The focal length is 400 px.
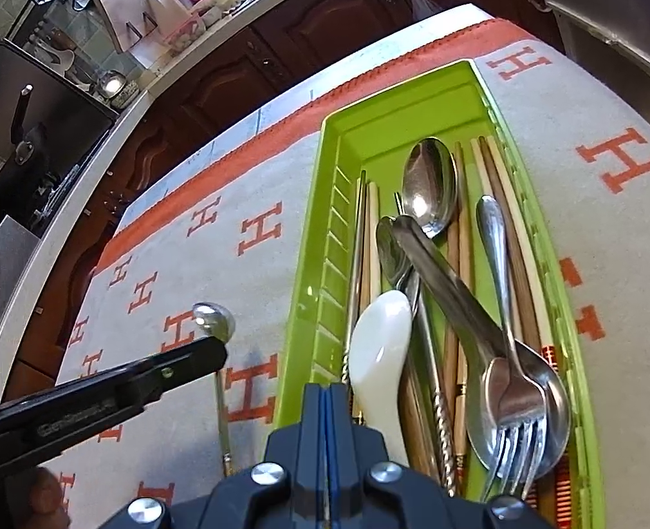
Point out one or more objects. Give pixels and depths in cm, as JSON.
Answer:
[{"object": "white ceramic spoon", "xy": [379, 344], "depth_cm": 16.2}]

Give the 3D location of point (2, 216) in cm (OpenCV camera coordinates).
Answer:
(-78.0, -13.3, 71.6)

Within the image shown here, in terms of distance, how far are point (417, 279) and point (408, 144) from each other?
13.2cm

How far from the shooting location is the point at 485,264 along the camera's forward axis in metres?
0.19

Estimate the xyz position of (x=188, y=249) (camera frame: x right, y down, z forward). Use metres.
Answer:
(-0.141, -0.017, 0.392)

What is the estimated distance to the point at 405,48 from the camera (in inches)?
16.16

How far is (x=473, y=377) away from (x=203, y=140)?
1125mm

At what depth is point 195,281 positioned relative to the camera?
0.34 m

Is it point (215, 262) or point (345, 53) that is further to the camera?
point (345, 53)

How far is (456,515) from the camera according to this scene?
64 millimetres

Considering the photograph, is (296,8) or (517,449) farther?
(296,8)

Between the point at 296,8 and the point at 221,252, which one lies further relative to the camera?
the point at 296,8

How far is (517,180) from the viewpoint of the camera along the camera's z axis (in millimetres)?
169

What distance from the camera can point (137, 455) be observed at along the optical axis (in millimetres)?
256

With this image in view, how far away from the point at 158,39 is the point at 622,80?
1.41 metres

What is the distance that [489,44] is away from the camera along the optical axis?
314 mm

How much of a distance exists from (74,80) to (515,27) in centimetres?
126.9

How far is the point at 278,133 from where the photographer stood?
431 mm
